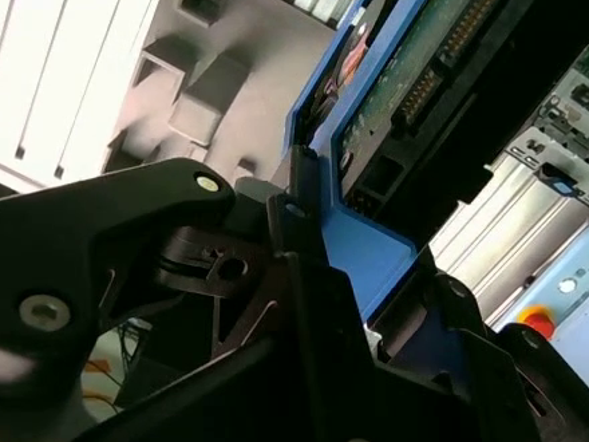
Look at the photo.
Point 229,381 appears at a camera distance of 0.075 m.
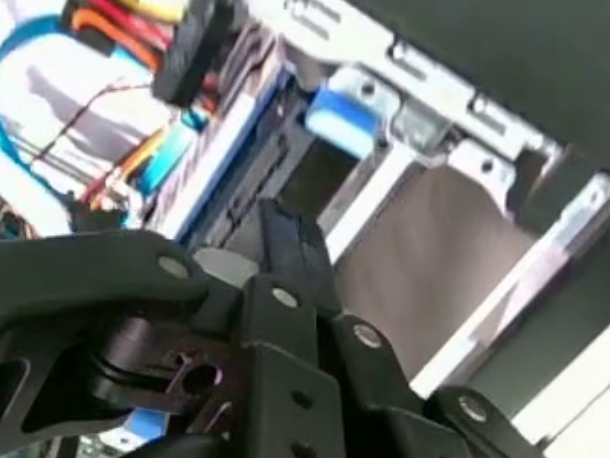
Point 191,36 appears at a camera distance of 0.148 m.
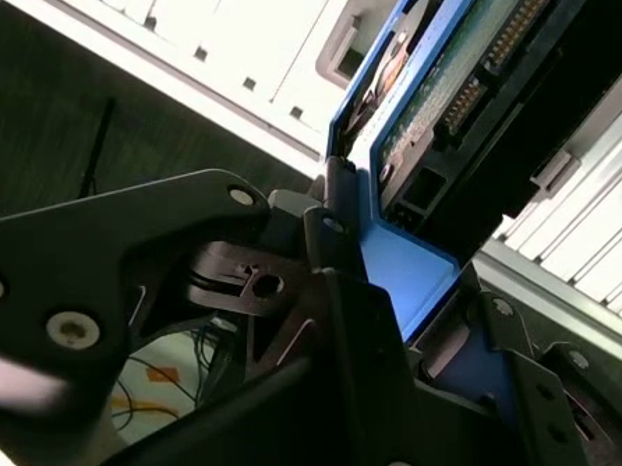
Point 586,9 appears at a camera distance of 0.101 m.
